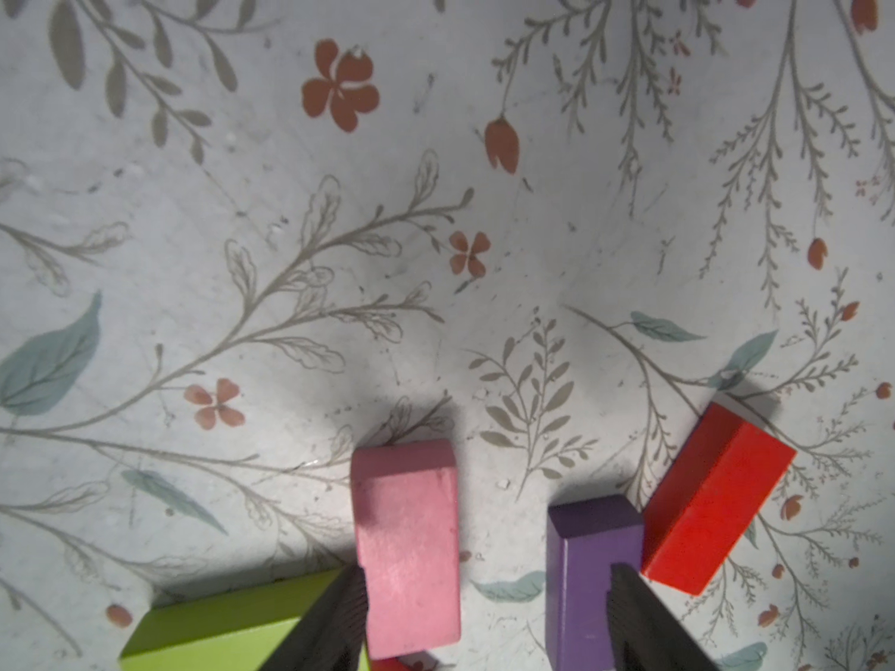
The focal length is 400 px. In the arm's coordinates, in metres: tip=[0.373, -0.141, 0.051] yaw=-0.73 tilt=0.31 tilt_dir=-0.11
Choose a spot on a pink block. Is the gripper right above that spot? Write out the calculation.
Pink block: pixel (407, 551)
Spot straight below the gripper: (466, 528)
Gap right in the picture: about -0.017 m
Gap up in the picture: about -0.003 m
Picture right, in the arm's axes = (cos(yaw), sin(yaw)) = (cos(-0.73), sin(-0.73)) = (0.745, -0.667)
Picture up, in the arm's axes = (-sin(yaw), cos(yaw)) = (0.667, 0.745)
Move = gap right * picture right + gap up * picture up = -0.017 * (0.745, -0.667) + (-0.003) * (0.667, 0.745) = (-0.015, 0.009) m
New position = tip + move = (0.373, -0.141) + (-0.015, 0.009) = (0.358, -0.132) m
Length of the move = sqrt((-0.015)^2 + 0.009^2) = 0.017 m
Lined up (within 0.02 m)? 0.017 < 0.02, so yes
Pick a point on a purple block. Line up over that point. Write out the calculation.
Purple block: pixel (587, 581)
Spot straight below the gripper: (466, 528)
Gap right in the picture: about 0.040 m
Gap up in the picture: about -0.026 m
Picture right, in the arm's axes = (cos(yaw), sin(yaw)) = (cos(-0.73), sin(-0.73)) = (0.745, -0.667)
Picture up, in the arm's axes = (-sin(yaw), cos(yaw)) = (0.667, 0.745)
Move = gap right * picture right + gap up * picture up = 0.040 * (0.745, -0.667) + (-0.026) * (0.667, 0.745) = (0.012, -0.046) m
New position = tip + move = (0.373, -0.141) + (0.012, -0.046) = (0.385, -0.187) m
Length of the move = sqrt(0.012^2 + (-0.046)^2) = 0.048 m
Lined up already (within 0.02 m)? 0.048 >= 0.02, so no
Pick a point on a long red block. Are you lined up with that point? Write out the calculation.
Long red block: pixel (717, 501)
Spot straight below the gripper: (466, 528)
Gap right in the picture: about 0.085 m
Gap up in the picture: about -0.005 m (measured parallel to the ground, though from here the point appears above the landing spot)
Picture right, in the arm's axes = (cos(yaw), sin(yaw)) = (cos(-0.73), sin(-0.73)) = (0.745, -0.667)
Picture up, in the arm's axes = (-sin(yaw), cos(yaw)) = (0.667, 0.745)
Move = gap right * picture right + gap up * picture up = 0.085 * (0.745, -0.667) + (-0.005) * (0.667, 0.745) = (0.060, -0.060) m
New position = tip + move = (0.373, -0.141) + (0.060, -0.060) = (0.433, -0.201) m
Length of the move = sqrt(0.060^2 + (-0.060)^2) = 0.085 m
Lined up (within 0.02 m)? 0.085 >= 0.02, so no
